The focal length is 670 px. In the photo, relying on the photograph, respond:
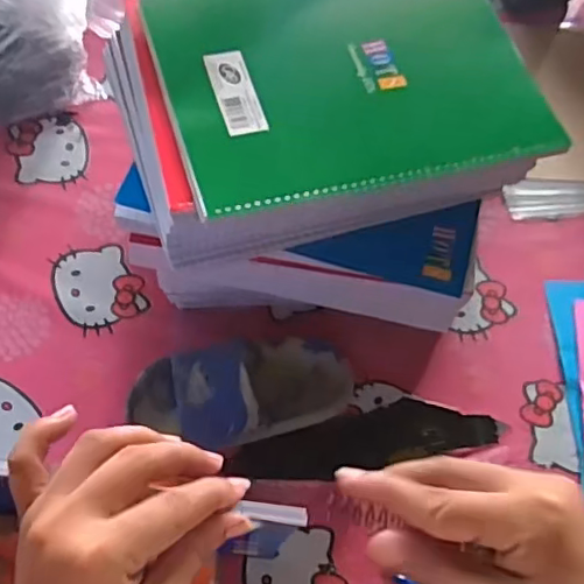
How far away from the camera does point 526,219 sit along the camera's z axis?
2.164 ft

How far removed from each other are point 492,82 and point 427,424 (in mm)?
257

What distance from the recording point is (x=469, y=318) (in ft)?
1.965

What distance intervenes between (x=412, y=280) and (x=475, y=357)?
0.142 m

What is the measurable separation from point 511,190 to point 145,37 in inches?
14.70

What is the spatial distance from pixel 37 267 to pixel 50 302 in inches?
1.49

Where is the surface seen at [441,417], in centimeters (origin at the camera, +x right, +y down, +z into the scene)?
(11.9, 10.6, 54.6)

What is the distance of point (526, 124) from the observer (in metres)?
0.494

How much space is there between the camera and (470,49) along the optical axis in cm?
52.5

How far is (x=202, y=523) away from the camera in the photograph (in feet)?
0.907

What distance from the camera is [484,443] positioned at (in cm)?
53.8

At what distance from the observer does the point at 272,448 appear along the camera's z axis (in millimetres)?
519

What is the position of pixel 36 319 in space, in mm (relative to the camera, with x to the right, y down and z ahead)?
(-218, 26, 553)

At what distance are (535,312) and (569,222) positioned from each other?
10.6cm

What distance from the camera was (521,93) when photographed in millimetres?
504

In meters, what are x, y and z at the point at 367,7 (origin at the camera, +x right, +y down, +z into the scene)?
(0.052, -0.204, 0.539)

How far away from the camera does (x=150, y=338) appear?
55.8 cm
